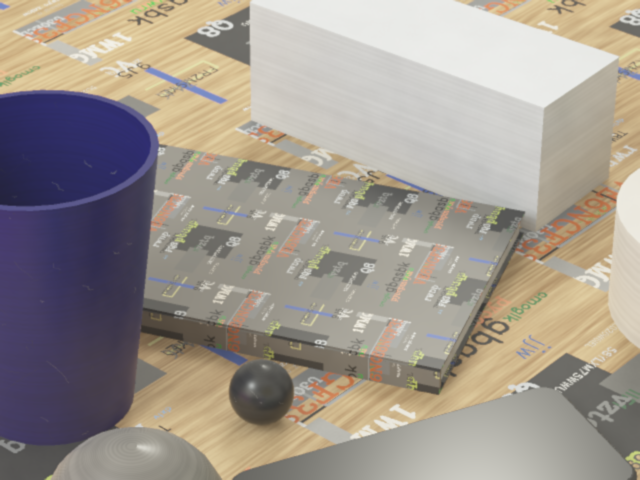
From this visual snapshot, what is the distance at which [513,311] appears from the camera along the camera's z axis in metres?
0.942

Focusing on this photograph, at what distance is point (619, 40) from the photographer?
115.8 centimetres

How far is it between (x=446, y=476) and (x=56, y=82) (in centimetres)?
37.4

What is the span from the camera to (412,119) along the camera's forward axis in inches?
39.95

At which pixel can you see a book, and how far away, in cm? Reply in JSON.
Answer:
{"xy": [320, 268], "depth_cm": 94.7}

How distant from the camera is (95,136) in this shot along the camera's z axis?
86.6cm

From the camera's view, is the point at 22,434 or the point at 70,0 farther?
the point at 70,0

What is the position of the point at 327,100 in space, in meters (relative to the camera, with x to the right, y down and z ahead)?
(0.004, -0.066, 1.044)

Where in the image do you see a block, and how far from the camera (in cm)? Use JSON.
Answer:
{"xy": [439, 97], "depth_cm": 99.9}

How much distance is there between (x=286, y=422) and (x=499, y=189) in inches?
7.18

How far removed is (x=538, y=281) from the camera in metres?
0.962

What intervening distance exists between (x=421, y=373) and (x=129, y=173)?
142 millimetres

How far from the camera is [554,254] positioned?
0.981m

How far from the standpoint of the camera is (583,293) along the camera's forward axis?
954 millimetres

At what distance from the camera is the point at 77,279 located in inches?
32.01

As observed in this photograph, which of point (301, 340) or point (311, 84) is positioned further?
point (311, 84)

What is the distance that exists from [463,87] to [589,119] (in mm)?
61

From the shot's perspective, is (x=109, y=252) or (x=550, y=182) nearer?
(x=109, y=252)

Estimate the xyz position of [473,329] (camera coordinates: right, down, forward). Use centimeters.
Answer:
(6.4, 3.7, 93.0)
